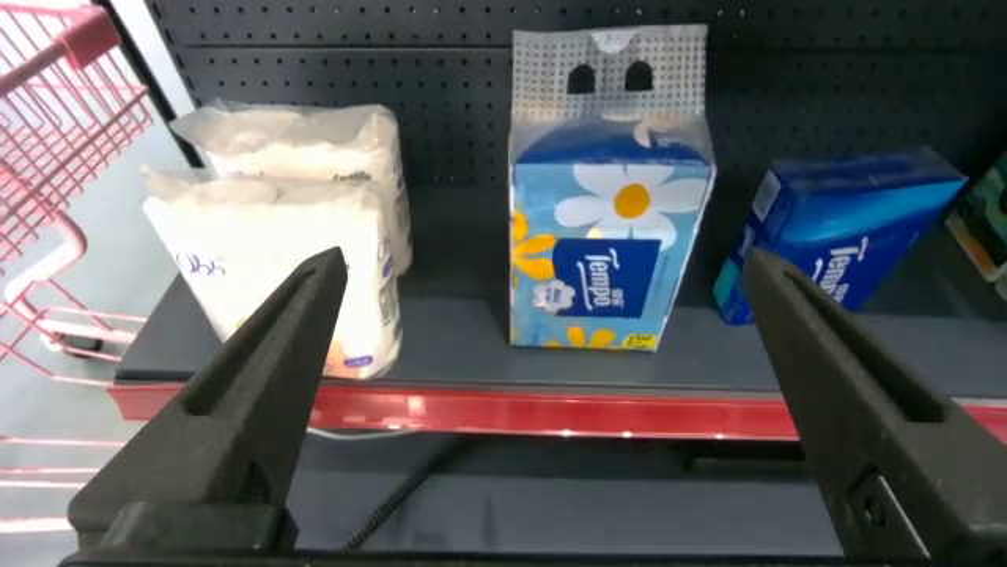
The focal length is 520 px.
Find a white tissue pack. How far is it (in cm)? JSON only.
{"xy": [274, 140], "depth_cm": 42.5}
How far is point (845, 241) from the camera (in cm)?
43.4
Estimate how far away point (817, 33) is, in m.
0.504
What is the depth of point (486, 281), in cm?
53.4
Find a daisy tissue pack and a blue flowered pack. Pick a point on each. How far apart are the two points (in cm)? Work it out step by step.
Daisy tissue pack: at (243, 227), depth ≈ 36.6 cm
Blue flowered pack: at (614, 170), depth ≈ 33.7 cm
Offset in the image plane ≈ 25.8 cm
Depth offset = 36.6 − 33.7 = 2.9 cm
Total distance = √(offset in the image plane² + depth offset²) = √(25.8² + 2.9²) = 26.0 cm
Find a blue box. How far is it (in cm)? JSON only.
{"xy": [844, 210], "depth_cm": 40.8}
